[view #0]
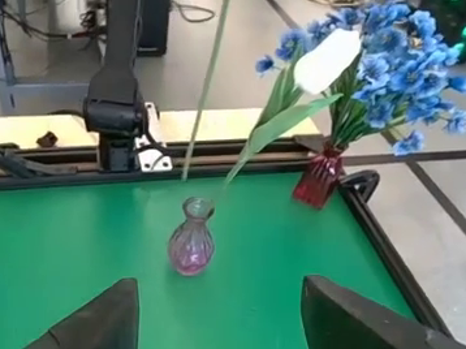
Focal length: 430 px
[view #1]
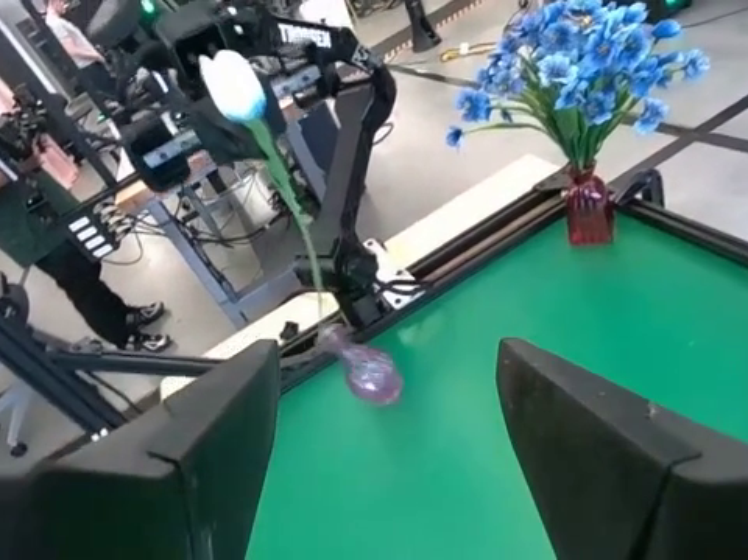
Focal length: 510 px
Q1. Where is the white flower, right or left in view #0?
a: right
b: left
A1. a

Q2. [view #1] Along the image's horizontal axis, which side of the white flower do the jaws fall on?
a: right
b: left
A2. a

